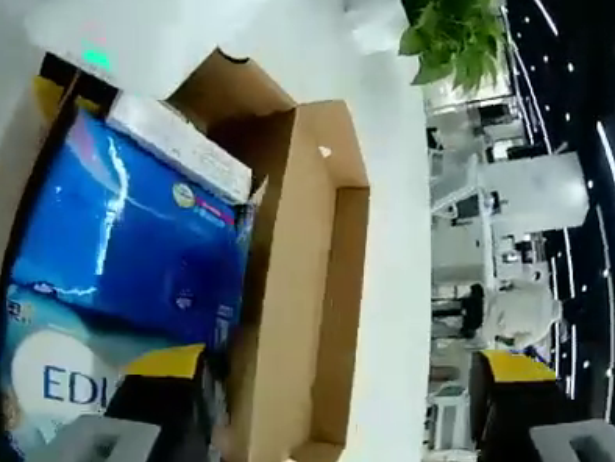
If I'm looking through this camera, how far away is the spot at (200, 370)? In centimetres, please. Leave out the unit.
10

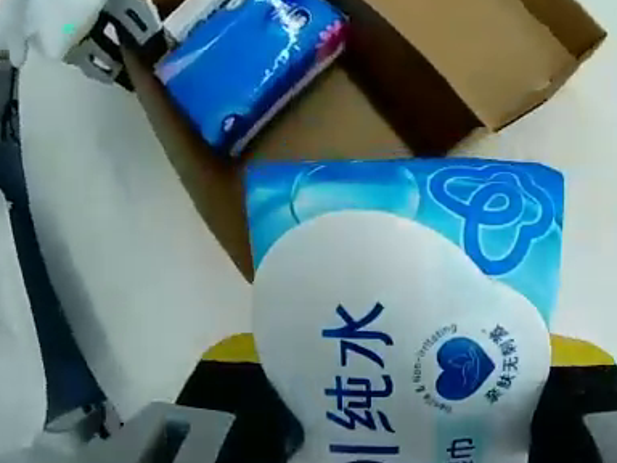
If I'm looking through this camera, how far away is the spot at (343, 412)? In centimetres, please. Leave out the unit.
7

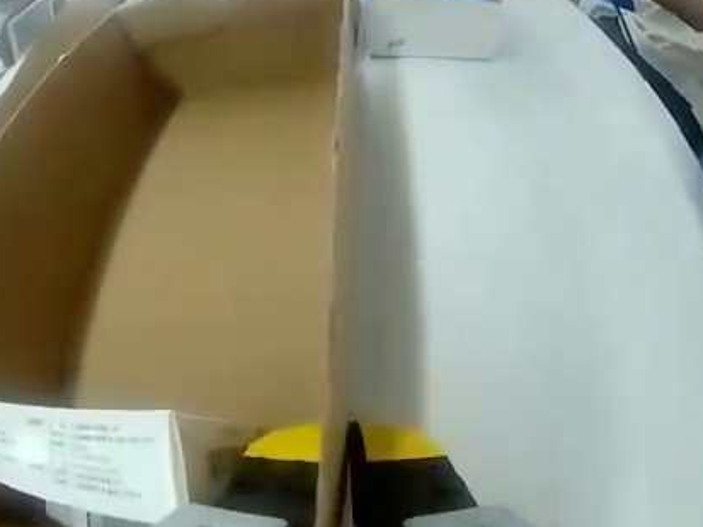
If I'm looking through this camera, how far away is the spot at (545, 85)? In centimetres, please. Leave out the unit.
22

